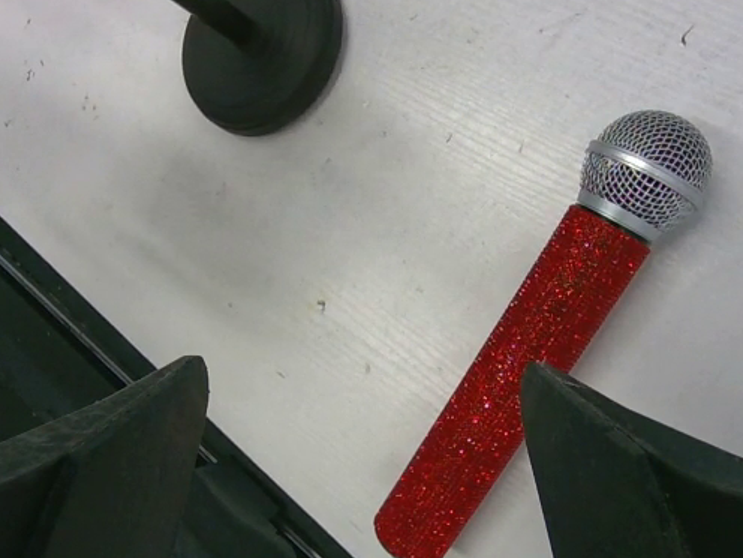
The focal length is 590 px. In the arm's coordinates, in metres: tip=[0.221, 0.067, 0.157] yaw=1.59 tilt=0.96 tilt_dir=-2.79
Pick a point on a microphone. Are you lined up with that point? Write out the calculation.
Microphone: at (649, 165)
Spot straight below the gripper: (485, 345)
Error right in the image ≈ 0.067 m
Error up in the image ≈ 0.072 m
Image right, in the arm's axes = (cos(yaw), sin(yaw)) = (cos(1.59), sin(1.59)) = (-0.019, 1.000)
Image up, in the arm's axes = (-sin(yaw), cos(yaw)) = (-1.000, -0.019)
Move = error right * image right + error up * image up = 0.067 * (-0.019, 1.000) + 0.072 * (-1.000, -0.019) = (-0.073, 0.066) m
New position = tip + move = (0.221, 0.067) + (-0.073, 0.066) = (0.148, 0.133) m
Length of the move = sqrt((-0.073)^2 + 0.066^2) = 0.098 m
Lined up (within 0.02 m)? 0.098 >= 0.02, so no
